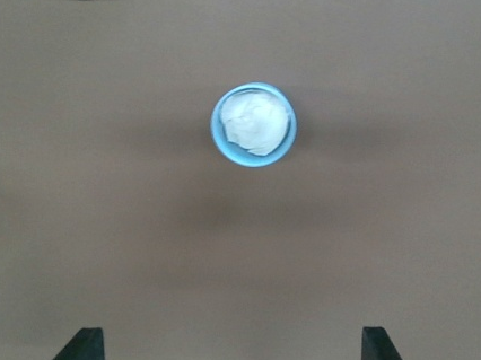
1. Could you tell me the side and height adjustment to line the gripper up with the light blue cup at x=232, y=150?
[A] 0.021 m to the left, 0.059 m down
[B] 0.021 m to the left, 0.059 m up
[C] 0.021 m to the right, 0.059 m up
[D] 0.021 m to the right, 0.059 m down
B
2. if the hand moves 0.66 m straight ahead, does it still fall short of the light blue cup at x=232, y=150
[A] Yes
[B] No
B
